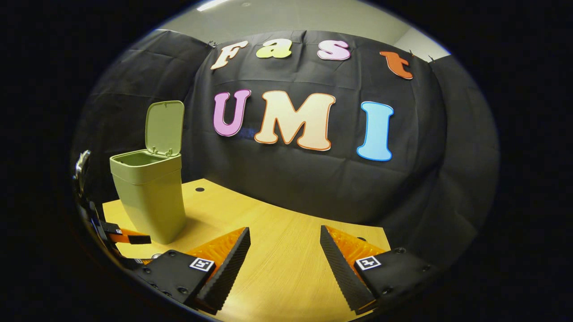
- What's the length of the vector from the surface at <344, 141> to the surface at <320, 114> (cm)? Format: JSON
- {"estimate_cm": 16.7}
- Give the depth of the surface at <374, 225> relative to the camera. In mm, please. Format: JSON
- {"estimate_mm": 587}
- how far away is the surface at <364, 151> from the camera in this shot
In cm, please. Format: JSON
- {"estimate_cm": 54.2}
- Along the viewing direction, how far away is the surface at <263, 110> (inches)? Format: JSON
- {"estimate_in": 25.6}
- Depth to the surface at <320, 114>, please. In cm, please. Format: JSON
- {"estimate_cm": 57.0}
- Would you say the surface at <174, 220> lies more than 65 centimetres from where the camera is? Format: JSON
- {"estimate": false}
